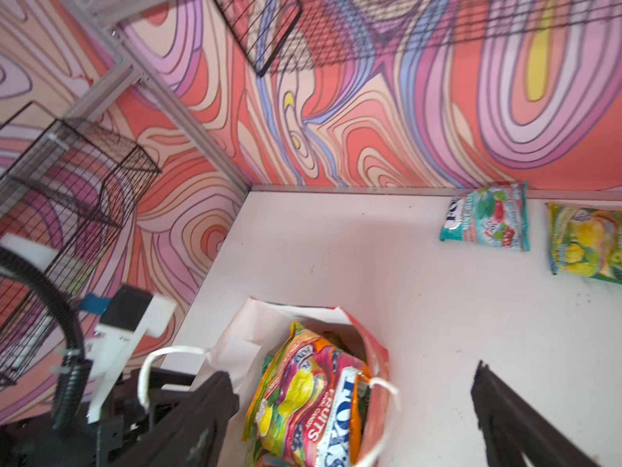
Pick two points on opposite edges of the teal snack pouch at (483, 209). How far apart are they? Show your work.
Real size ≈ 10.2 cm
Edge pixels: (483, 188), (484, 244)
Apparent size = √((484 - 483)² + (244 - 188)²) = 56 px
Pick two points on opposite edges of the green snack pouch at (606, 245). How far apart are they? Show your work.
Real size ≈ 11.4 cm
Edge pixels: (604, 279), (610, 210)
Apparent size = √((610 - 604)² + (279 - 210)²) = 69 px
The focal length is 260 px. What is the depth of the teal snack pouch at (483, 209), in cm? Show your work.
Distance from the camera = focal length × real size / apparent size = 260 × 10.2 / 56 = 47.4 cm
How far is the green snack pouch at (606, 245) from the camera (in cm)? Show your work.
Distance from the camera = focal length × real size / apparent size = 260 × 11.4 / 69 = 43.0 cm
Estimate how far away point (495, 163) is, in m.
0.532
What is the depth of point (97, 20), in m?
0.492
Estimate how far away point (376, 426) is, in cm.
25.5
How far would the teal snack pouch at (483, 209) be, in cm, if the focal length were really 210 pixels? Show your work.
Distance from the camera = focal length × real size / apparent size = 210 × 10.2 / 56 = 38.2 cm
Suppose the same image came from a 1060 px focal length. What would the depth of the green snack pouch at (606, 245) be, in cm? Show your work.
Distance from the camera = focal length × real size / apparent size = 1060 × 11.4 / 69 = 175.1 cm
